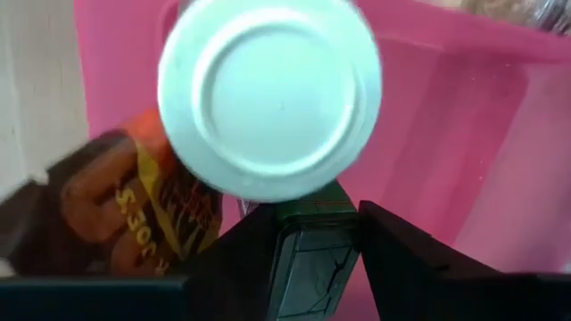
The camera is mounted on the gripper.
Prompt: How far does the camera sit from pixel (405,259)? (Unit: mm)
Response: 68 millimetres.

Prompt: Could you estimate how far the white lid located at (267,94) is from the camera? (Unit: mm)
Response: 55 millimetres.

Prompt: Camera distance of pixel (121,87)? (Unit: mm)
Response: 147 millimetres.

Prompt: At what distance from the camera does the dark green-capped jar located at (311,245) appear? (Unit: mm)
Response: 90 millimetres.

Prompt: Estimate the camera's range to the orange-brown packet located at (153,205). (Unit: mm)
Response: 77 millimetres.

